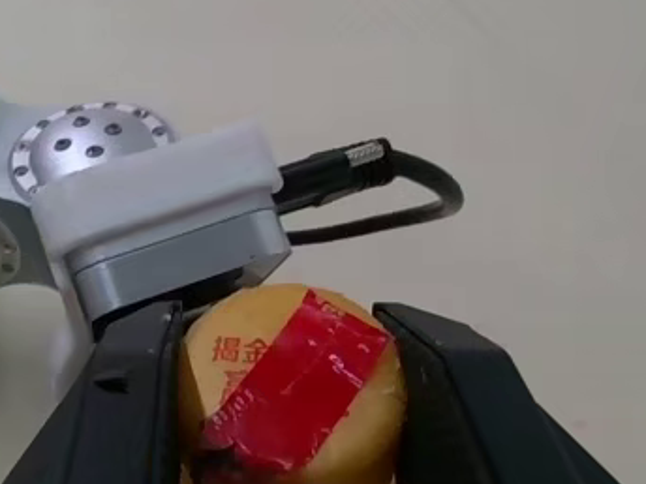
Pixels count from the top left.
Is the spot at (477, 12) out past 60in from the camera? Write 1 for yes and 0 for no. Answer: 0
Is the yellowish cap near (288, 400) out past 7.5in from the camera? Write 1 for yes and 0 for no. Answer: 0
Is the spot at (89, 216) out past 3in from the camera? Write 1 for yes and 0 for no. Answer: 1
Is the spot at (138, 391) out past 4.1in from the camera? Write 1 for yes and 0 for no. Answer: 0
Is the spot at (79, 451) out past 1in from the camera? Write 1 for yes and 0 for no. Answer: 1
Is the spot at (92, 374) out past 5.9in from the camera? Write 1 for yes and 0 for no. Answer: 0
